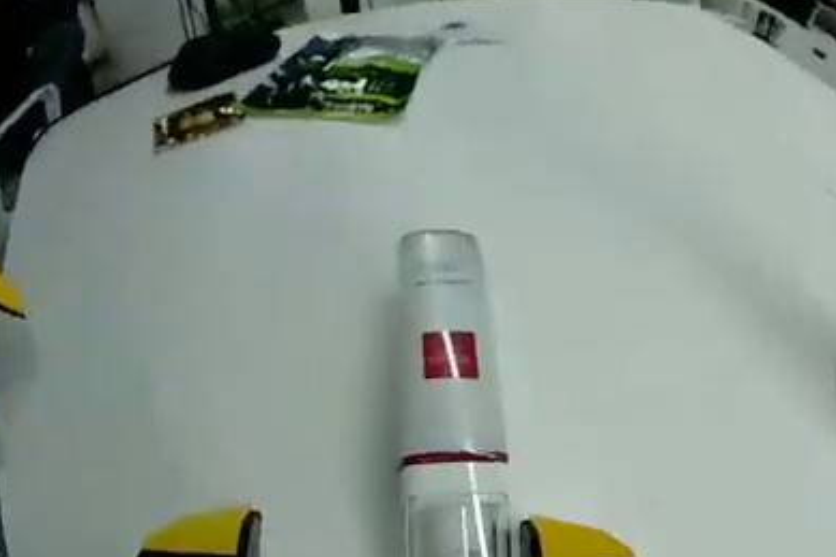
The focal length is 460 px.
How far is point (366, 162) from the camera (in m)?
0.226
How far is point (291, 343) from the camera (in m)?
0.161
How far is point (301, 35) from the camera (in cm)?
36.4
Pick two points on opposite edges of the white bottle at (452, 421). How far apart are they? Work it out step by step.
True size ≈ 2.6 cm
Endpoints: (402, 424), (500, 419)
Size in the image = √((500 - 402)² + (424 - 419)²) = 98 px
